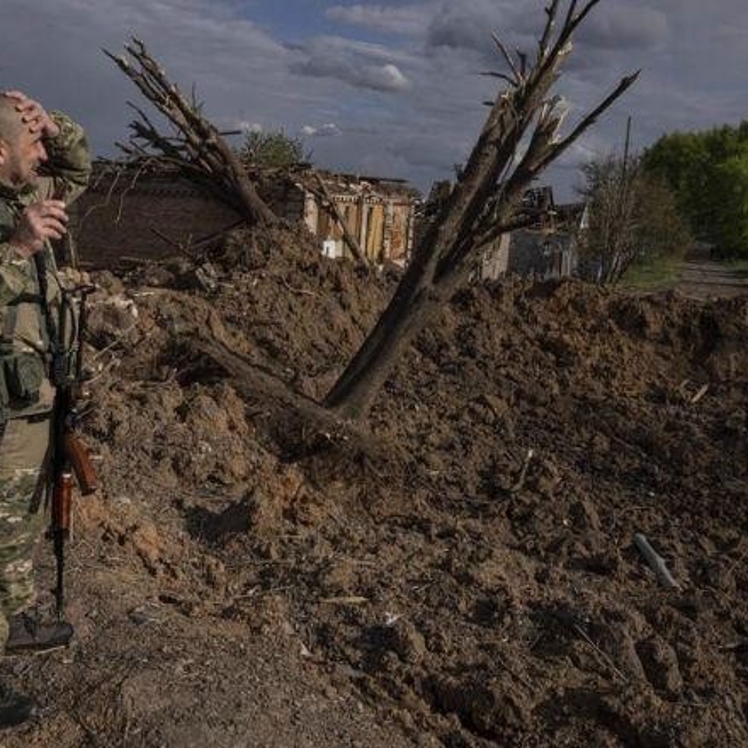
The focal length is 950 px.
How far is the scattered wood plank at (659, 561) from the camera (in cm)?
578.3
